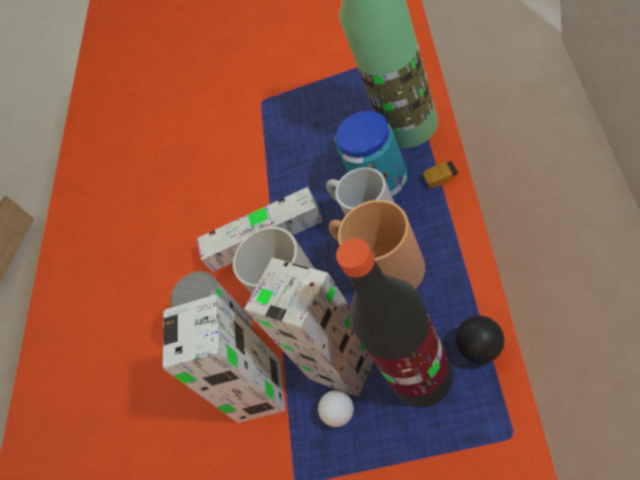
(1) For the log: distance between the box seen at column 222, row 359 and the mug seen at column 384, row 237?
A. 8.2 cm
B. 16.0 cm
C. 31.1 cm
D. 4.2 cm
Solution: C. 31.1 cm
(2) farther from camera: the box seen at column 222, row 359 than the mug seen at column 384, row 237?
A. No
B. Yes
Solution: A. No
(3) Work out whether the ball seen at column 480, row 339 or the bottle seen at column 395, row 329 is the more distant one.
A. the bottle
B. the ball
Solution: B. the ball
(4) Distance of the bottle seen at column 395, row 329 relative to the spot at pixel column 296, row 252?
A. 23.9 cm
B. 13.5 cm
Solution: A. 23.9 cm
